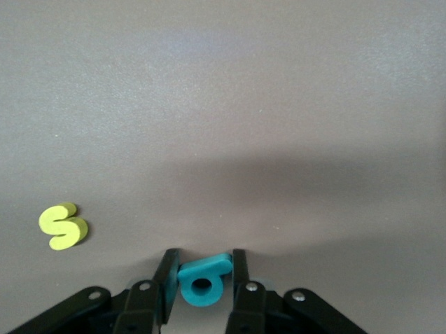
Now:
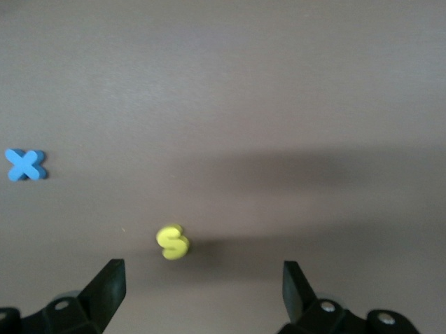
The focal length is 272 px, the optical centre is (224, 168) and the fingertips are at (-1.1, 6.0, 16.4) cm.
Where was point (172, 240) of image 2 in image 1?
[58, 222]
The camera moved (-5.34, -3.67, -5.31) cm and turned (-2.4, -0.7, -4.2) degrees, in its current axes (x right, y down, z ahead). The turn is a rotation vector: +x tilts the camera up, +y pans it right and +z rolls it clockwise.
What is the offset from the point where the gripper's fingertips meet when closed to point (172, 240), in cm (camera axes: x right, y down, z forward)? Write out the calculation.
Same point in image 1: (58, 222)
Lens distortion: small
With the camera's turn undone = (58, 222) rotated by (2.4, 0.7, 4.2) degrees = (61, 198)
Shift in x = 61 - 172 = -111 px
Pixels from centre = 61 - 224 = -163 px
Depth = (focal length · move right - pixels from centre · move ahead) / shift = (272 · (-5.34) - (-163) · (-5.31)) / (-111) = (-1452.48 - 865.53) / (-111) = -2318.01 / (-111) = 20.9 cm
Right of the camera = (x - centre x) · depth / focal length = (172 - 224) · 20.9 / 272 = -4.0 cm
Down from the camera = (y - centre y) · depth / focal length = (240 - 168) · 20.9 / 272 = 5.5 cm
From the fingertips = (right, down, depth) - fingertips = (-4.0, 5.5, 20.9) - (-1.1, 6.0, 16.4) = (-2.9, -0.5, 4.5) cm
Between the fingers? no
